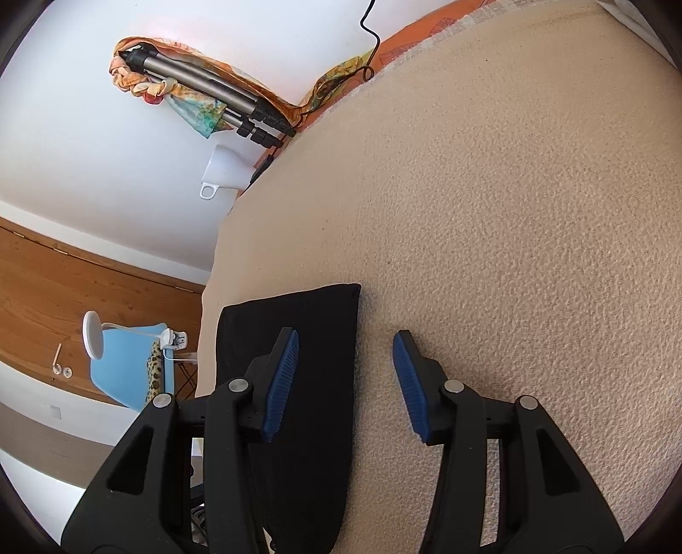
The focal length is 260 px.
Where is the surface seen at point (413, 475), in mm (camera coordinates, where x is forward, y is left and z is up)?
(92, -33, -96)

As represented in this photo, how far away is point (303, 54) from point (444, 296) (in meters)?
0.348

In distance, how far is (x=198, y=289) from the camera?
1523 mm

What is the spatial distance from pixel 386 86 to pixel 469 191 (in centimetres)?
14.2

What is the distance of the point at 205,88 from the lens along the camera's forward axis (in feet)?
0.844

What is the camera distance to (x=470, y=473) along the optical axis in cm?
4.0

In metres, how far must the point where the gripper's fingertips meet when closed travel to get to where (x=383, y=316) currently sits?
0.024

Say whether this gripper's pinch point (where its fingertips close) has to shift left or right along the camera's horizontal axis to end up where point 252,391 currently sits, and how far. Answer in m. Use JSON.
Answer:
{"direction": "left", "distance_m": 0.030}

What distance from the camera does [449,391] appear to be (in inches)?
2.69

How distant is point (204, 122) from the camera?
309 mm

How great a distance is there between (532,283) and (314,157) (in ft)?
0.743

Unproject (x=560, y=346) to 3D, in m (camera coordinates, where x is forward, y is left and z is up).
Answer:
(0.065, -0.076, -0.026)

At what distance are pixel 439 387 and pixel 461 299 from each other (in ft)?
0.142

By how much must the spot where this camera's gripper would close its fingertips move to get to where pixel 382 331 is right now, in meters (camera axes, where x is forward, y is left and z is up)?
(0.003, -0.019, 0.005)

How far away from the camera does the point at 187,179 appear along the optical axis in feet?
1.904

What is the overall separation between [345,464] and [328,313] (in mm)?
93

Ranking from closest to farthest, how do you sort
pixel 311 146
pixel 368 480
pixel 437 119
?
pixel 368 480, pixel 437 119, pixel 311 146

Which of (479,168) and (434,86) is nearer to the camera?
(479,168)

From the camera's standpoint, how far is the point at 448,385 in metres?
0.071

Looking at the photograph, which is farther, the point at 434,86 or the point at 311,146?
the point at 311,146

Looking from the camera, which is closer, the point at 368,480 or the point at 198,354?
the point at 368,480

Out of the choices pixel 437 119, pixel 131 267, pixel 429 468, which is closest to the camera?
pixel 429 468

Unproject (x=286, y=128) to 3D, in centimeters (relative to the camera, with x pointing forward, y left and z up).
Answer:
(33.7, 8.3, 20.6)

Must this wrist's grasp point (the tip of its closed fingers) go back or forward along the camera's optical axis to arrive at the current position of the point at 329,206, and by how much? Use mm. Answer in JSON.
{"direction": "forward", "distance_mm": 71}

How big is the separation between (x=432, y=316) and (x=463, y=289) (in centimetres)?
1.9

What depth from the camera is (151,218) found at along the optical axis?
2.735 feet

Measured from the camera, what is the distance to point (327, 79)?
274 mm
